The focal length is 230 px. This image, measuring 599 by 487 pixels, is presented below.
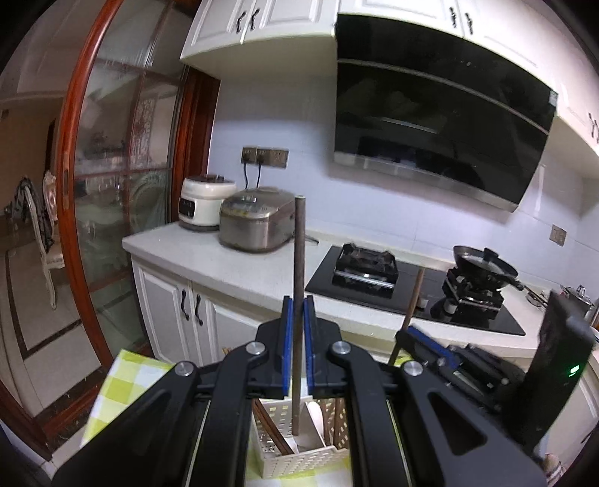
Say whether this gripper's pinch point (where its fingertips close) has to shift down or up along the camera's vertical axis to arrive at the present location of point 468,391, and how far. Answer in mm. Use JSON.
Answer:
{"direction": "down", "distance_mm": 57}

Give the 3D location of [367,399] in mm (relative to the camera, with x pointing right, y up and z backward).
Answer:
(19, -43, -52)

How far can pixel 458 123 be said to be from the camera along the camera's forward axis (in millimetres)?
597

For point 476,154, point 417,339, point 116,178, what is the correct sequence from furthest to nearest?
1. point 116,178
2. point 476,154
3. point 417,339

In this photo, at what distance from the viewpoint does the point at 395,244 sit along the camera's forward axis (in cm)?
103.0

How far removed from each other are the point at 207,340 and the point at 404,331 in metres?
0.792

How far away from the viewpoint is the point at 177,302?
29.76 inches

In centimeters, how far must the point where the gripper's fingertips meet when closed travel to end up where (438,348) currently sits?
12.0

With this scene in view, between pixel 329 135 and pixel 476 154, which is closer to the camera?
pixel 476 154

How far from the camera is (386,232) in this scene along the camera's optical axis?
1027 mm

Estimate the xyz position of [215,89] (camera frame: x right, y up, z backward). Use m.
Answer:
(-0.479, 0.902, -1.042)

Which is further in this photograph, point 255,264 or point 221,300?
point 255,264

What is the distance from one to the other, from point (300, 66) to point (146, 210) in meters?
1.058

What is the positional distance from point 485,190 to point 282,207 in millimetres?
868

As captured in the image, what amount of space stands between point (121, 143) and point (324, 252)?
1.055m

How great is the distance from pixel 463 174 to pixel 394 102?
0.406 meters

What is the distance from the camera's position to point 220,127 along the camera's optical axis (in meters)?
1.127

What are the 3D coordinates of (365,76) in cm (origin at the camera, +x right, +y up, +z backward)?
(23.0, 59.1, -61.7)

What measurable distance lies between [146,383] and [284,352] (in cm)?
46.4

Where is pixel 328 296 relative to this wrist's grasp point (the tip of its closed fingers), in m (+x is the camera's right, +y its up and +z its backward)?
(0.082, -0.101, -0.486)

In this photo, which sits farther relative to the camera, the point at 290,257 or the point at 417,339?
the point at 290,257

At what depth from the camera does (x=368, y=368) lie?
2.61 inches

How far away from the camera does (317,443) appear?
21.4cm

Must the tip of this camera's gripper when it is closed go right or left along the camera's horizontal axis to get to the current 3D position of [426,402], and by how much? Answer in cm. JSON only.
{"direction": "right", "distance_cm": 3.7}

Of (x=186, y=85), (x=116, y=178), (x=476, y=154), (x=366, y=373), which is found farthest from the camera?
(x=186, y=85)

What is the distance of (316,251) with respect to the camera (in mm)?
943

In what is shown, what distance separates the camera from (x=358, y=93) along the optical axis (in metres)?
0.675
